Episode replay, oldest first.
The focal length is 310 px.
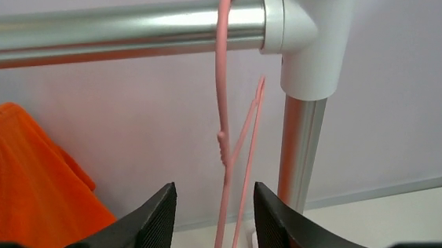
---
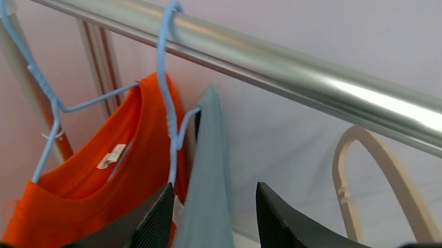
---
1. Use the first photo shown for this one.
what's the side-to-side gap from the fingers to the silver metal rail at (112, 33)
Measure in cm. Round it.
Left 4 cm
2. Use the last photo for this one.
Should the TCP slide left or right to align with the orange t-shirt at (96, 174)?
Left
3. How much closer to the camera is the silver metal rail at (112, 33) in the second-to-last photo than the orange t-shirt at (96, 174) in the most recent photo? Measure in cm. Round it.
20 cm
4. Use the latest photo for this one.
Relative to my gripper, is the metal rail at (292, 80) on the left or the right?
Right
